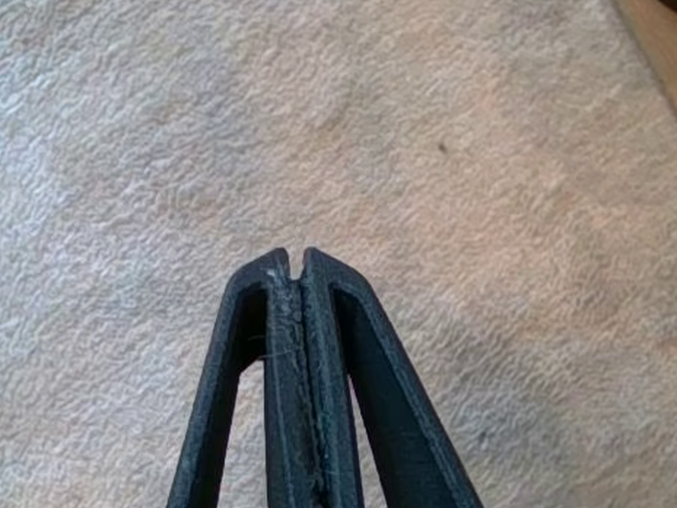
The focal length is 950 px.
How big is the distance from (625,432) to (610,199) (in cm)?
15.5

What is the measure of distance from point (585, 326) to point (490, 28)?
20.7 cm

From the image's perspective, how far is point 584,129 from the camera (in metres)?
0.67

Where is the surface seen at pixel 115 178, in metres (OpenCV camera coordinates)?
(-0.147, -0.049, 0.621)

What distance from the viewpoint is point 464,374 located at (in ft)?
2.11

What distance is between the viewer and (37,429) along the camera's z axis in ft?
1.98

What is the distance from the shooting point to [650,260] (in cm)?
66.6

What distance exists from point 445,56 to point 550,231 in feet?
0.44

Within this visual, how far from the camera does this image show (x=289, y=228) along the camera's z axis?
2.069 feet

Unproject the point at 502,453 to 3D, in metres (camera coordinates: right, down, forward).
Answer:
(0.107, 0.134, 0.644)

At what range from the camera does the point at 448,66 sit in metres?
0.66

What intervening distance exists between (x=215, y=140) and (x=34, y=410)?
0.21 m

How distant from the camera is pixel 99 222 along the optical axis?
0.62 meters

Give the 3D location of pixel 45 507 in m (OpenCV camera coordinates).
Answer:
(-0.193, 0.167, 0.600)

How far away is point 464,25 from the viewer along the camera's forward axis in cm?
66.0

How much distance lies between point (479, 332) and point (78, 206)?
0.910 feet

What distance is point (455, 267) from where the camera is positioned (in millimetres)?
648

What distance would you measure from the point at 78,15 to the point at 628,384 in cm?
43.8
